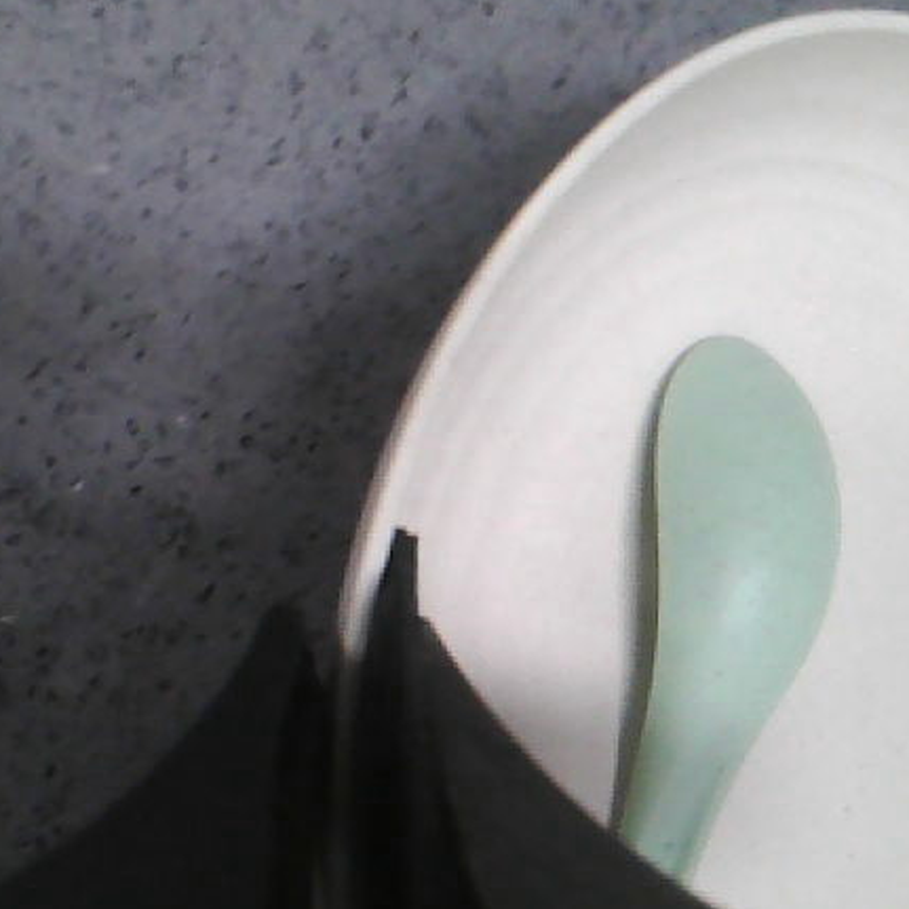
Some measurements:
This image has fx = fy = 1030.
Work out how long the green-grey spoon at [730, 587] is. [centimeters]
Roughly 8.6cm at its longest.
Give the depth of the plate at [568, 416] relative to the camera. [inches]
6.9in or so.
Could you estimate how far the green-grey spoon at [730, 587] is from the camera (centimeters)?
Depth: 18.6cm.
